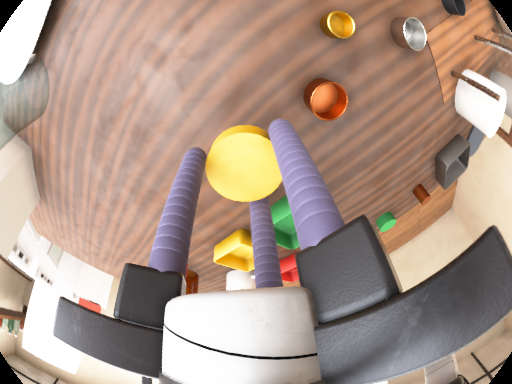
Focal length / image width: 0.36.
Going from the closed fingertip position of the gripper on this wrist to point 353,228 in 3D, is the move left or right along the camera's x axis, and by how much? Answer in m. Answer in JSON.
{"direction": "right", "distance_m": 0.034}

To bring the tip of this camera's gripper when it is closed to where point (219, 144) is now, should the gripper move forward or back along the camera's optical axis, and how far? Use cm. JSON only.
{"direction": "back", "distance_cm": 2.5}

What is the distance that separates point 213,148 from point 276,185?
0.053m

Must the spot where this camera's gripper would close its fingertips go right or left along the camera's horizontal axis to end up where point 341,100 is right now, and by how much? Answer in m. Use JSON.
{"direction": "right", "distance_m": 0.096}

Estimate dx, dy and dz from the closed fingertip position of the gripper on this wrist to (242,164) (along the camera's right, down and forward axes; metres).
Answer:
(0.000, 0.007, -0.015)

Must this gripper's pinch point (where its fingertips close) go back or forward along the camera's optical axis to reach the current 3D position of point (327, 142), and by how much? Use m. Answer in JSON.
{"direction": "forward", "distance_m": 0.063}

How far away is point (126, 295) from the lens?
0.046m

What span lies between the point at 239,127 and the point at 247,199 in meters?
0.055

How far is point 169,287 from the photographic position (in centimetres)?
5.4

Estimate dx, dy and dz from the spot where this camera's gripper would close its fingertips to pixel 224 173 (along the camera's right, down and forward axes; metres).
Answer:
(-0.014, 0.013, -0.011)

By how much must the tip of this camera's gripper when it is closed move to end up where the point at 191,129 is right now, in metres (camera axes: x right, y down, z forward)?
(-0.060, -0.041, 0.041)

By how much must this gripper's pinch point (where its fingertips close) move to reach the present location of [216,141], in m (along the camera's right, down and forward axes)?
(-0.018, -0.009, -0.020)

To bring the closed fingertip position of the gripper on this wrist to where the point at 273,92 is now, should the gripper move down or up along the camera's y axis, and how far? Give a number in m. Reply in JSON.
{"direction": "up", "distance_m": 0.071}

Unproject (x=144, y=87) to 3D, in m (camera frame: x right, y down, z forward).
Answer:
(-0.112, -0.105, 0.138)

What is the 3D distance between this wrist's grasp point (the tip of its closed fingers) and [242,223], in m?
0.177

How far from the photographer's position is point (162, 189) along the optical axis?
233mm

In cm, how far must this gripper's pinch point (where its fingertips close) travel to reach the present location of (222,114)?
6.7

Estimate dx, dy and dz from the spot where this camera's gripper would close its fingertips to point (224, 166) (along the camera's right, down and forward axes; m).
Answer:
(-0.013, 0.008, -0.015)

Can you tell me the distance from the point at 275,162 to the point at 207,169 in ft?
0.157

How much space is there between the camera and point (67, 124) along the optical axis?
5.40 inches
